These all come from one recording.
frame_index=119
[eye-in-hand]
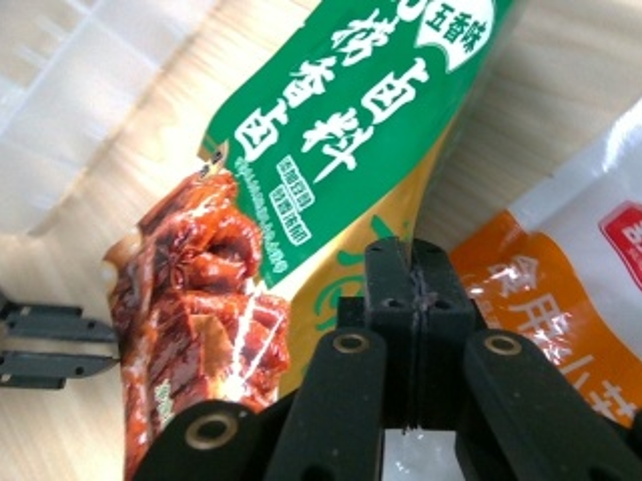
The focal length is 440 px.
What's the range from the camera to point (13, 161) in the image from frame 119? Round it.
24 centimetres
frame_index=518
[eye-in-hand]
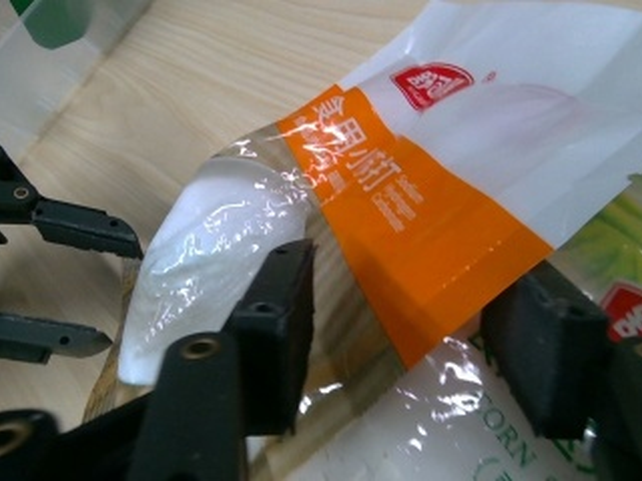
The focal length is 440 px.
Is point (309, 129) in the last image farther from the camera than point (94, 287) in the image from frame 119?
no
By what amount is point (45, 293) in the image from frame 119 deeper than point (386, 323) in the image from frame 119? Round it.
18 centimetres
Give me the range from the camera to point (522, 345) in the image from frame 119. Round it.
7 centimetres
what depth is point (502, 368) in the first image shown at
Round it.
6 centimetres
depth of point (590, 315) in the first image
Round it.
11 centimetres
